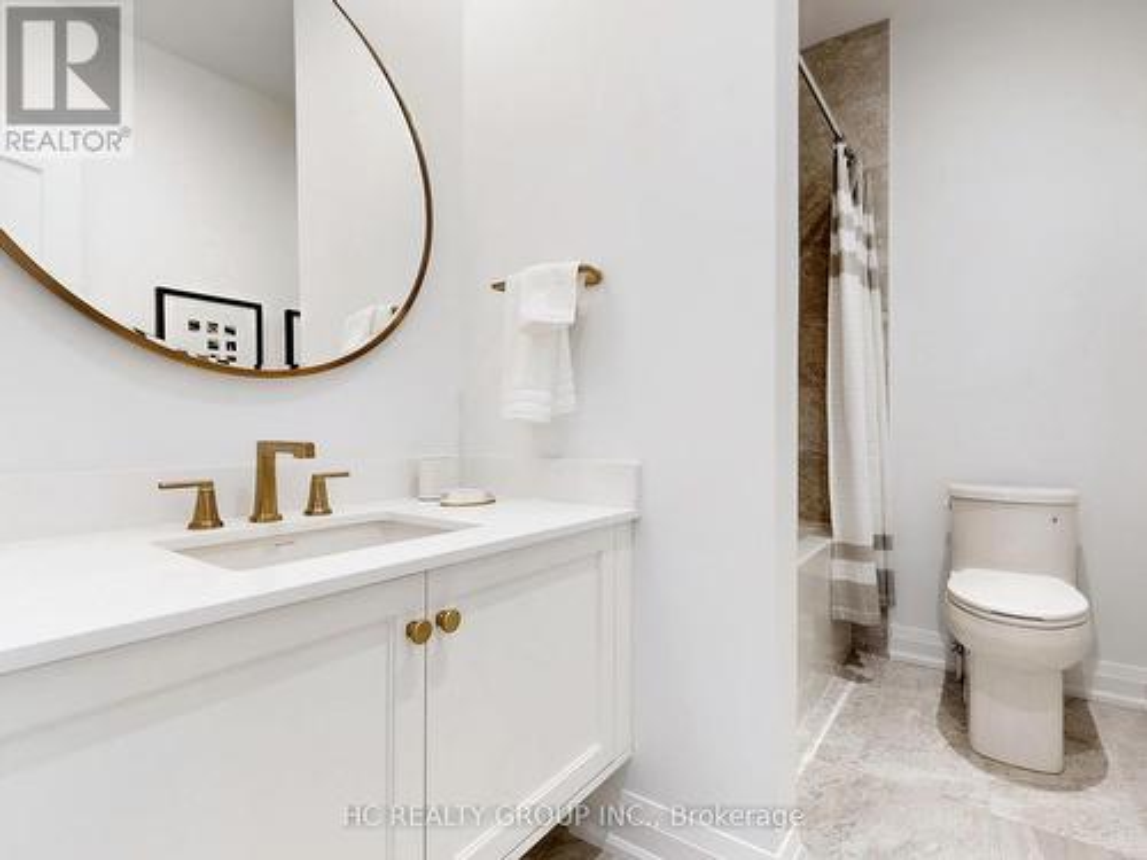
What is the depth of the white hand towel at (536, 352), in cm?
138.9
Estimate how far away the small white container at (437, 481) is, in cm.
153.4
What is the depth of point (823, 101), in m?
2.00
